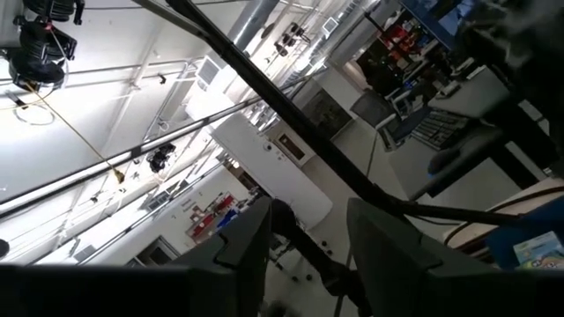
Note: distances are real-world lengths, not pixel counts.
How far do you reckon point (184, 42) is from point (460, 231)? Around 144.2 in.
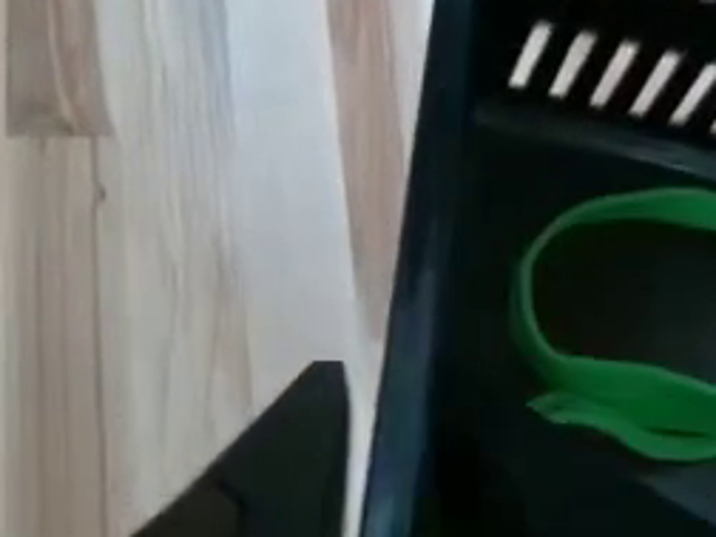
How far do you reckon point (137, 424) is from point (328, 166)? Around 5.0 in.
